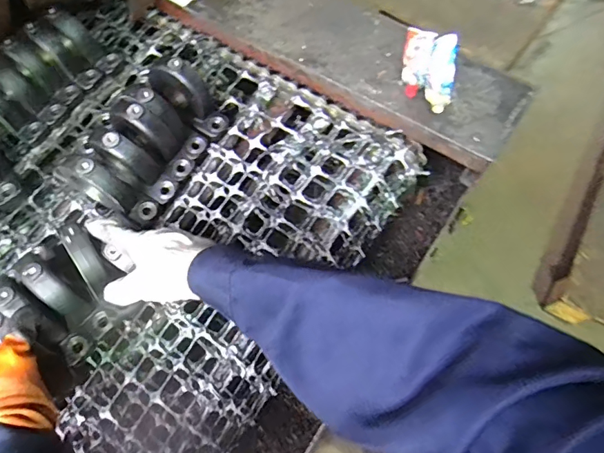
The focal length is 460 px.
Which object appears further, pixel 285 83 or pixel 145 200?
pixel 285 83

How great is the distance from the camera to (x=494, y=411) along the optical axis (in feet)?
0.901

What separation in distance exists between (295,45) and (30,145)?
405 mm

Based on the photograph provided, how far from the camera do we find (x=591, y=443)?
237 millimetres

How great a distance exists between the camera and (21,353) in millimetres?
396

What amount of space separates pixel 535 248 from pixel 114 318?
136.4 centimetres

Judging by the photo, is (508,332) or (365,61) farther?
(365,61)

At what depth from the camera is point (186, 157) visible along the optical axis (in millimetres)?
625

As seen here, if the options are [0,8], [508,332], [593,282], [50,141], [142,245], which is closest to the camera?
[508,332]

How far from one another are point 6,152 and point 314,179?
45.0 centimetres

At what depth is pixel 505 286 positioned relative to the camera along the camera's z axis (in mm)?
1526

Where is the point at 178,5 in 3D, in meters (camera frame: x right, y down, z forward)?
(-0.192, -0.337, 0.684)

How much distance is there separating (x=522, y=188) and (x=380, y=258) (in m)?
0.943

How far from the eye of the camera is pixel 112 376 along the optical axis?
0.502 metres

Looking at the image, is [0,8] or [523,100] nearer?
[0,8]

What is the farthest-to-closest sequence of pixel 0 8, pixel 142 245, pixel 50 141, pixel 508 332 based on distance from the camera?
1. pixel 50 141
2. pixel 0 8
3. pixel 142 245
4. pixel 508 332

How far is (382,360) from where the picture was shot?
13.15 inches

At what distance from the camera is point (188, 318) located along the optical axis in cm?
53.7

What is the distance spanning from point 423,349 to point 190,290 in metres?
0.207

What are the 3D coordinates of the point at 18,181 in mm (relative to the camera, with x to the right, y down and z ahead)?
(-388, -62, 585)

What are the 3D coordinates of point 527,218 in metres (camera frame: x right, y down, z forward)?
(0.693, -0.024, 1.501)

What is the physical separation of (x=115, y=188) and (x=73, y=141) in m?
0.170

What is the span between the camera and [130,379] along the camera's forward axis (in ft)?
1.645
